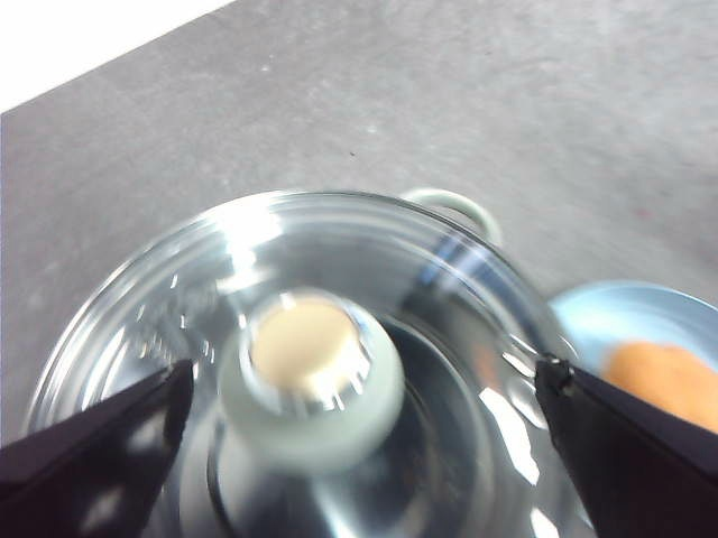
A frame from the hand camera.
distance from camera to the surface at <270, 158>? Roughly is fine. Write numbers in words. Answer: forty-nine centimetres
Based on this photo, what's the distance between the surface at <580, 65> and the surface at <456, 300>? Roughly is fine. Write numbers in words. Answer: forty-three centimetres
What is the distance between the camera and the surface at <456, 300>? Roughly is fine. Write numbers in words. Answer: twenty-eight centimetres
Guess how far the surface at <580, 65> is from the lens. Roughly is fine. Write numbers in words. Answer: fifty-seven centimetres
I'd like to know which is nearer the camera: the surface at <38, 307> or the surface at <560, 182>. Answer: the surface at <38, 307>
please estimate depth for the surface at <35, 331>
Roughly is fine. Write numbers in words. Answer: thirty-nine centimetres
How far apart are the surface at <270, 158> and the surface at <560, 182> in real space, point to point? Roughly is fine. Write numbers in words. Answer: twenty-eight centimetres
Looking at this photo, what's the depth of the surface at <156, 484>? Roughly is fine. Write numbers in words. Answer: eleven centimetres
